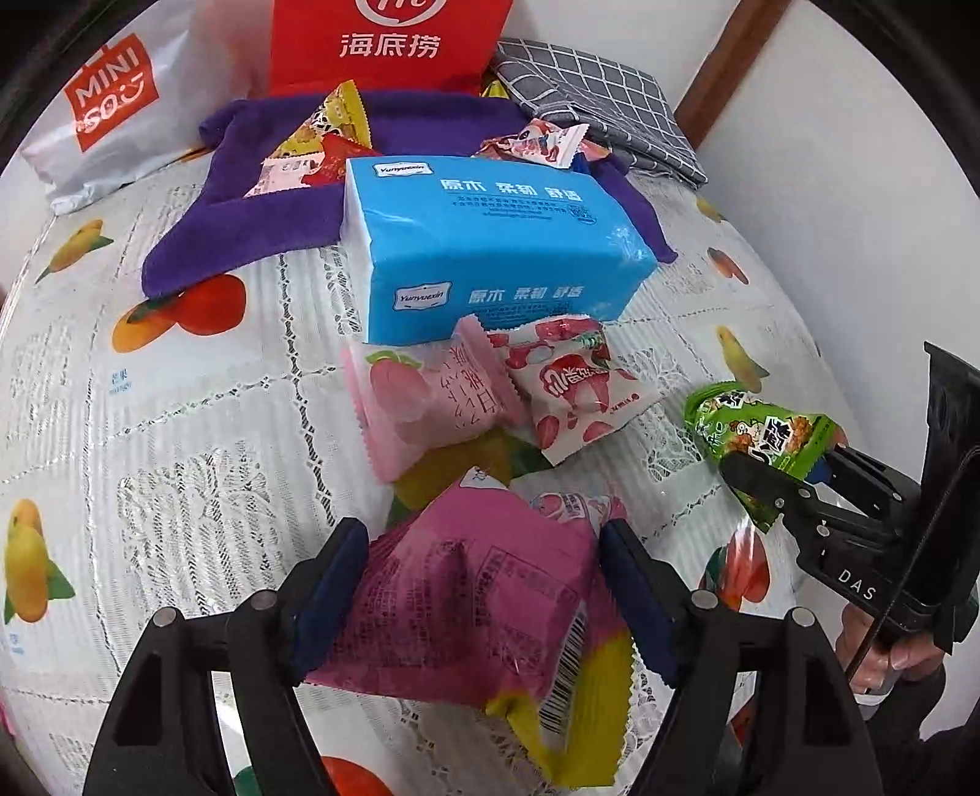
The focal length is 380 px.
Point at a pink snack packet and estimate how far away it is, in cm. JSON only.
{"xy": [440, 394], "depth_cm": 13.8}
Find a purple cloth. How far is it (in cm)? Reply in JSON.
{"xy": [226, 230], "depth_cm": 14.8}
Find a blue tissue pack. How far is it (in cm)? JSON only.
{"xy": [444, 239], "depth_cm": 13.2}
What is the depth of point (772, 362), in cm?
27.6
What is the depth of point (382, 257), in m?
0.124
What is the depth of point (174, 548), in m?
0.106
